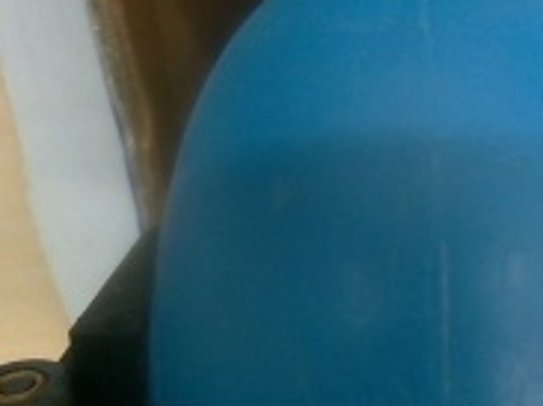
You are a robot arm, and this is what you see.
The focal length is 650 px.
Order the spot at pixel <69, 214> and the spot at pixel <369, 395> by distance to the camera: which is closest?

The spot at pixel <369, 395>.

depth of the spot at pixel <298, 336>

6.5 centimetres.

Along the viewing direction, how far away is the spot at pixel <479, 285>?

6.3 centimetres.

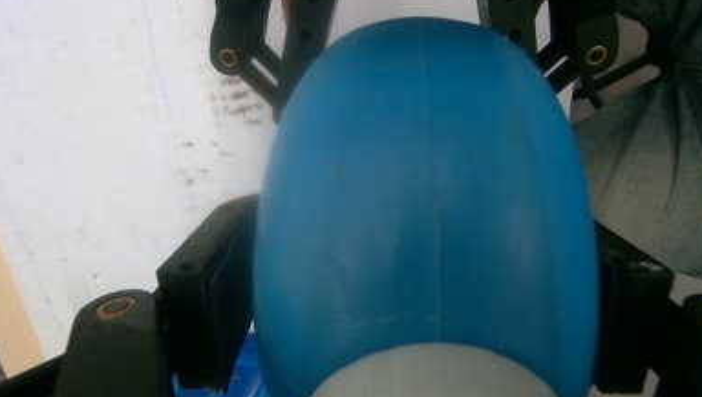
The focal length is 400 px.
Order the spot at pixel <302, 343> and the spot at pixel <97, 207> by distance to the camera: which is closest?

The spot at pixel <302, 343>.

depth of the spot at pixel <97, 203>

34.9 centimetres.

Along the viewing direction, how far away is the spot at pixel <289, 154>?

7.1 centimetres.

